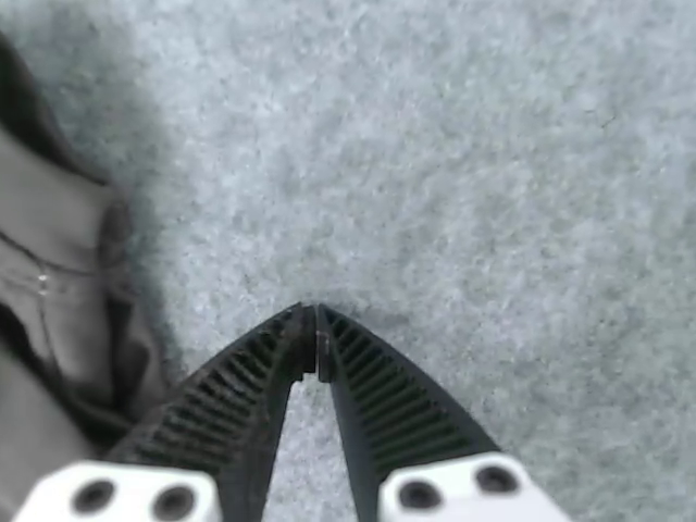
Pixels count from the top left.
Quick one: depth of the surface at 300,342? The distance between the lens and the surface at 300,342 is 11.6 centimeters.
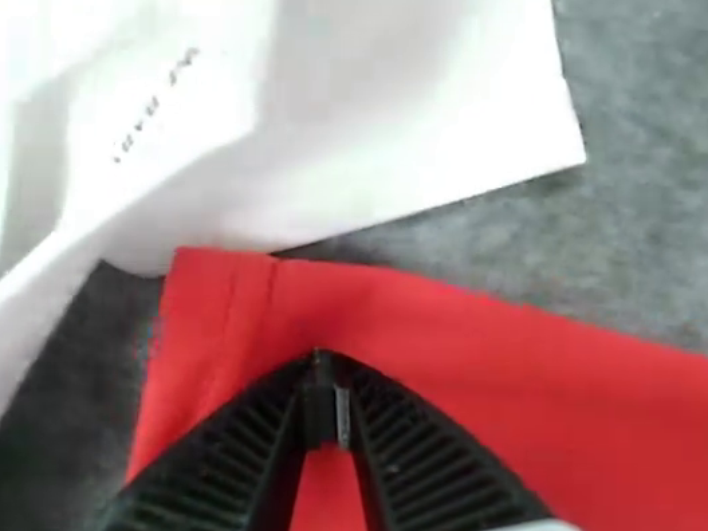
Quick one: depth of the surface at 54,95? The distance between the lens and the surface at 54,95 is 10.9 centimeters.
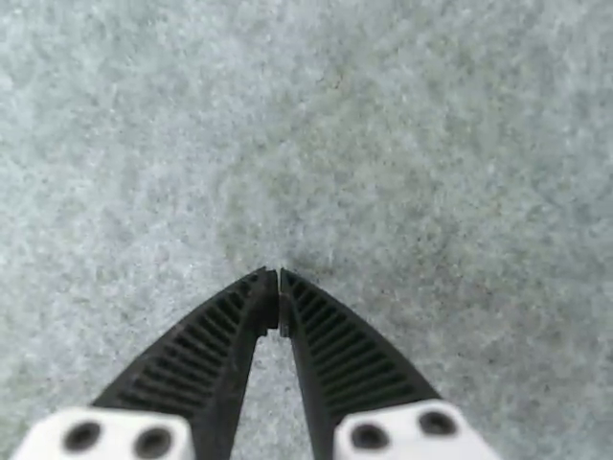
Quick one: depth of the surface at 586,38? The distance between the lens and the surface at 586,38 is 10.9 centimeters.
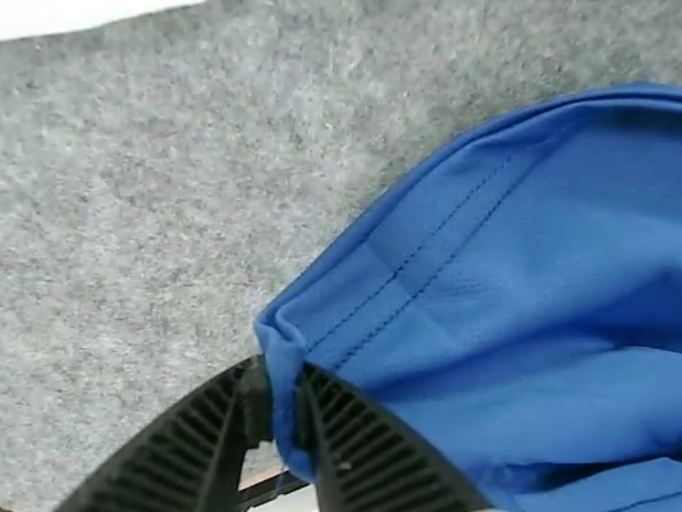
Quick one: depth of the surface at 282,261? The distance between the lens and the surface at 282,261 is 18.1 centimeters.
